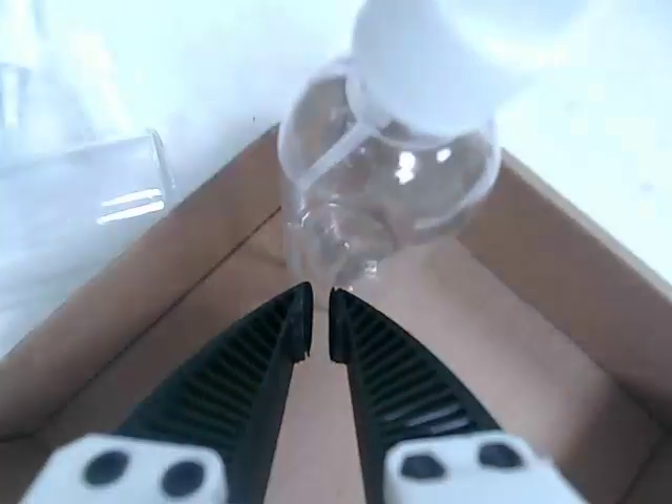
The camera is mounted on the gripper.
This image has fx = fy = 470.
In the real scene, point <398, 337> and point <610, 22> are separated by 22.4 cm, point to point.
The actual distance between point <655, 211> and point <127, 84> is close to 23.1 cm.
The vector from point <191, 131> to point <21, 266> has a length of 7.9 cm.
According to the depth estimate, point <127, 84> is 19.9 cm from the camera.
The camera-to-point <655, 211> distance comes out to 20.5 cm.
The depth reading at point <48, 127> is 18.7 cm.
